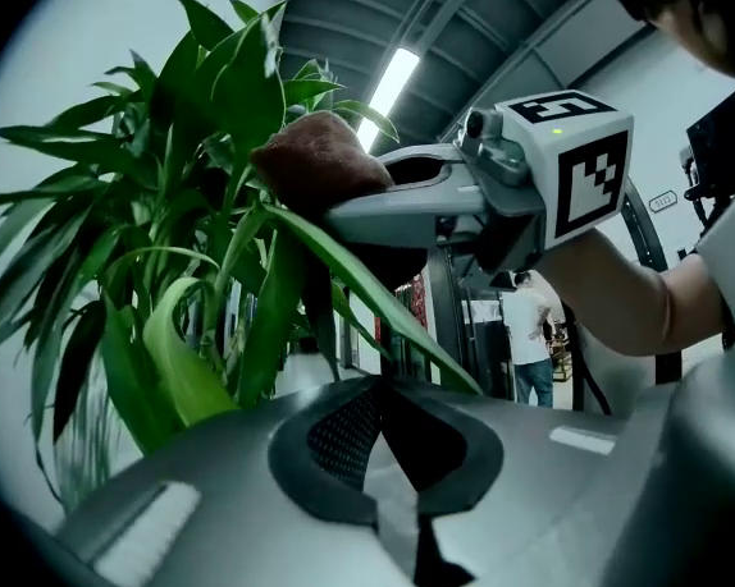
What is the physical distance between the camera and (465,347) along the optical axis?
184.8 cm

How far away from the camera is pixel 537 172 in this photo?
3.18 inches

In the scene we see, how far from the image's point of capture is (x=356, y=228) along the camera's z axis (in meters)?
0.124

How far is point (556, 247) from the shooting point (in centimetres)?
9.8

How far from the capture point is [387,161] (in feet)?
0.449

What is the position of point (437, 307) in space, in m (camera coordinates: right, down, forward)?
(0.974, 0.203, 2.605)

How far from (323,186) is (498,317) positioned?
8.523ft

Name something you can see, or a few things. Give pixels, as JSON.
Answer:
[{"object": "leaf", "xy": [374, 294]}, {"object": "person", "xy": [532, 336]}]

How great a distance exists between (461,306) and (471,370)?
0.679 m

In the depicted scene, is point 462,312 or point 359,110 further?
point 462,312

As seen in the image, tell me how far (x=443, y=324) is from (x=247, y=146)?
2615 mm

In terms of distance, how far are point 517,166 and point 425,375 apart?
11.965 feet

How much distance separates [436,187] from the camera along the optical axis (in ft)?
0.358

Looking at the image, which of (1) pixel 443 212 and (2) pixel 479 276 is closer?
(1) pixel 443 212

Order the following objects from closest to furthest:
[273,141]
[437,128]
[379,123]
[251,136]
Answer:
[273,141] → [251,136] → [379,123] → [437,128]

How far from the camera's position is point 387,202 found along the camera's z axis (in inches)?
4.43

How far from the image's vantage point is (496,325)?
6.699ft

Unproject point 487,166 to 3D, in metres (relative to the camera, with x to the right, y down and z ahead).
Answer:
(0.079, -0.084, 0.100)
